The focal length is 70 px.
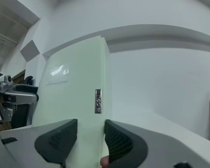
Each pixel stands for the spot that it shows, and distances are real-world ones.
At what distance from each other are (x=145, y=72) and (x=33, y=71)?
3.982 feet

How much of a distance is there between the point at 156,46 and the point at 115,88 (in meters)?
0.595

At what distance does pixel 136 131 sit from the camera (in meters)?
0.067

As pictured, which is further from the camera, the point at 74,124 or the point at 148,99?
the point at 148,99

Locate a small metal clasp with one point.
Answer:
[97, 101]

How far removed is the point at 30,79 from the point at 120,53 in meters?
1.005

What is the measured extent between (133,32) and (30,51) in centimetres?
127.7

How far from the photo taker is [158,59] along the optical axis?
1.972ft

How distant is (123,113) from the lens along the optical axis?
0.584m

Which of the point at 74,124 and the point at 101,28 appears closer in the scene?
the point at 74,124

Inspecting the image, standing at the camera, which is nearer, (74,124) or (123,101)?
(74,124)

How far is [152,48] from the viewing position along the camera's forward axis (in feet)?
2.052

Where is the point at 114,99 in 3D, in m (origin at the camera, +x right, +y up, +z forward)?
(0.083, -0.129, 0.615)

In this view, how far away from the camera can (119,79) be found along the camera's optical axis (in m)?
0.635

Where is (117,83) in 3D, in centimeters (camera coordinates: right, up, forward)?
(10.9, 0.2, 63.2)

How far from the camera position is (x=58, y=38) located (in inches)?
25.30

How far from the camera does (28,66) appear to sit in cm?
66.9

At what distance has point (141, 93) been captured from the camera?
1.929 ft
